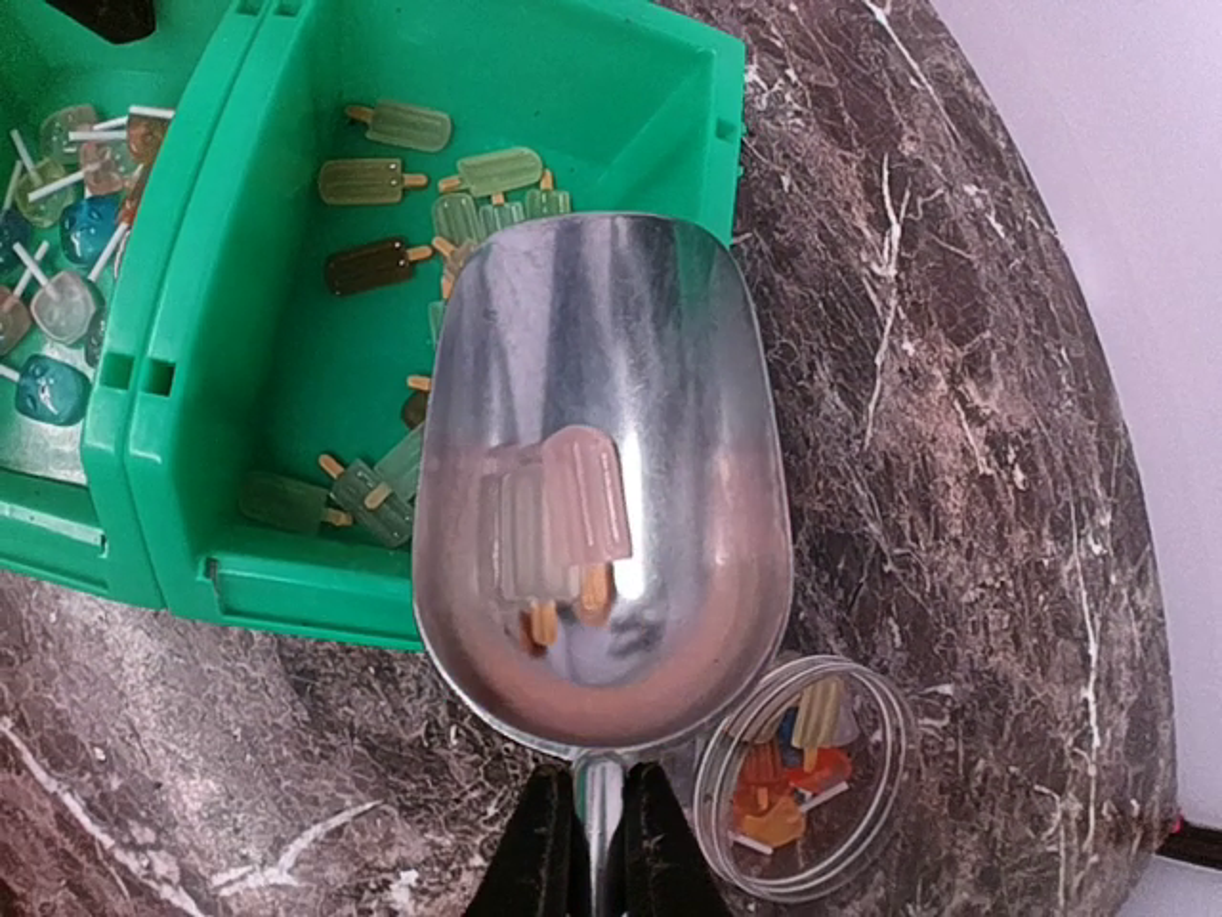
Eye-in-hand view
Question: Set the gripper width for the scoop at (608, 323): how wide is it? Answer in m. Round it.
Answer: Close to 0.06 meters.

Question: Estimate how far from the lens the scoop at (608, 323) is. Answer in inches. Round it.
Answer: About 4 inches from the camera.

